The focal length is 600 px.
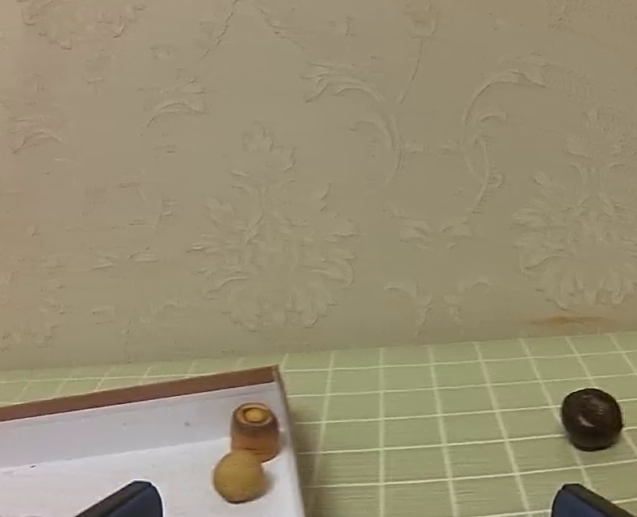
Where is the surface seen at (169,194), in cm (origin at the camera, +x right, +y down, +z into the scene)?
(-12.6, -5.6, 49.9)

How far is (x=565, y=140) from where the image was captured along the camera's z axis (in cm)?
45.6

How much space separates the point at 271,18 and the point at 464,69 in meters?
0.157

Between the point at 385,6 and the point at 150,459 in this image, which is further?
the point at 385,6

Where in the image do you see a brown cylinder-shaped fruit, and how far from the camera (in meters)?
(258, 428), 0.341 meters

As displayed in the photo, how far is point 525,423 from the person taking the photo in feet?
1.170

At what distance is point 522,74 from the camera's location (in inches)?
17.60

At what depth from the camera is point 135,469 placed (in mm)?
351

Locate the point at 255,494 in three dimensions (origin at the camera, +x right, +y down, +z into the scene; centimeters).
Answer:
(-3.6, 12.8, 31.1)

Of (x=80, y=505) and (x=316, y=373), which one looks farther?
(x=316, y=373)

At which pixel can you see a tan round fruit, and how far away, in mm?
[240, 477], 307 mm

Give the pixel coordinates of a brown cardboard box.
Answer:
(290, 485)

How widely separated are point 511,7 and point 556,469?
34.7cm

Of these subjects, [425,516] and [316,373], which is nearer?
[425,516]

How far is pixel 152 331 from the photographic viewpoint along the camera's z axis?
0.532 metres

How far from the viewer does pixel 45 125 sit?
1.612ft

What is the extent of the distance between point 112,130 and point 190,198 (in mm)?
92

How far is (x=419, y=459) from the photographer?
1.101ft

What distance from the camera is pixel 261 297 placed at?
20.27 inches

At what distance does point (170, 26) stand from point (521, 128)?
296 millimetres
